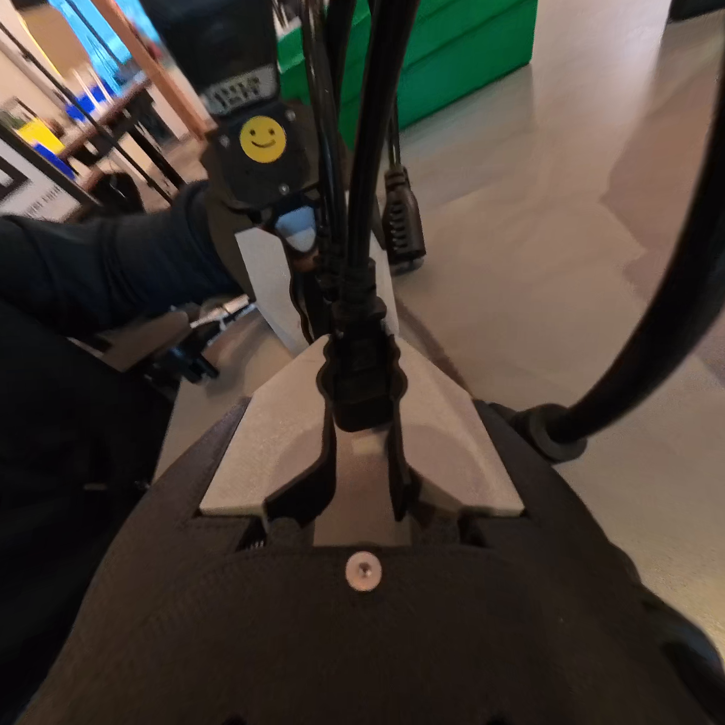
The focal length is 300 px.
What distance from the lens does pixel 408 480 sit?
7.0 cm

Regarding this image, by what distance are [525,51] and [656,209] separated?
0.871 ft

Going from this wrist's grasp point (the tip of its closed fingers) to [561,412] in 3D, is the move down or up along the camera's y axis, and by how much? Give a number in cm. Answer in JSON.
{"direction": "down", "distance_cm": 3.1}

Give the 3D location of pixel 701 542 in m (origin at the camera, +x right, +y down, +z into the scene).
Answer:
(0.118, 0.063, 0.106)

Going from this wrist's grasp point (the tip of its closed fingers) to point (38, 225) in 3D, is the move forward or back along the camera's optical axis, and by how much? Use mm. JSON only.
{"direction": "forward", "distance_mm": 141}

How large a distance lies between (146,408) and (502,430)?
42.0cm

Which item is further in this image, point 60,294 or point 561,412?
point 60,294

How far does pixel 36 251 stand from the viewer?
11.35 inches

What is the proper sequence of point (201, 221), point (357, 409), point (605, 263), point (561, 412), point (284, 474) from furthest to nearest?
1. point (201, 221)
2. point (605, 263)
3. point (357, 409)
4. point (561, 412)
5. point (284, 474)

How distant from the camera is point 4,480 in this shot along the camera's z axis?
239mm

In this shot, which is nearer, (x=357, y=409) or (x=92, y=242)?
(x=357, y=409)

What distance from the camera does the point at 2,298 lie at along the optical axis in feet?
0.930

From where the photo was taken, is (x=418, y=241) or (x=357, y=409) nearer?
(x=357, y=409)

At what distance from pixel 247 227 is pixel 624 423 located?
21.4 centimetres

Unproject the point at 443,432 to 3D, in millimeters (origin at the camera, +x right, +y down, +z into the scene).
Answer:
(21, 19, 81)

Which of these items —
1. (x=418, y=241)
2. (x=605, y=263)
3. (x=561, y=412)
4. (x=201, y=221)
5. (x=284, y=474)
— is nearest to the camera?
(x=284, y=474)

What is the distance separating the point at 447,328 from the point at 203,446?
0.157 meters

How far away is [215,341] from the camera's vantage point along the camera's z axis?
0.971ft

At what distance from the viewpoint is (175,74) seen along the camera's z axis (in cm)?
421.8

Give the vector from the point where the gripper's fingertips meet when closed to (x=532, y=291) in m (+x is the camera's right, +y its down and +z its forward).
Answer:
(0.103, -0.028, 0.030)

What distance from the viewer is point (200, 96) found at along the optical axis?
147 millimetres

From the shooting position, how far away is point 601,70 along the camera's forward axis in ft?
0.868

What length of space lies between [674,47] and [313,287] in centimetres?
34.8

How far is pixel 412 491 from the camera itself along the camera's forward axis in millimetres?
70

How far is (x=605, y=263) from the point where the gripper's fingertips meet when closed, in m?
0.147

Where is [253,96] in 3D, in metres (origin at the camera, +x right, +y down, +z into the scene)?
(-0.058, -0.142, 0.162)

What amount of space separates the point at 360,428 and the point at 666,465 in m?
0.124
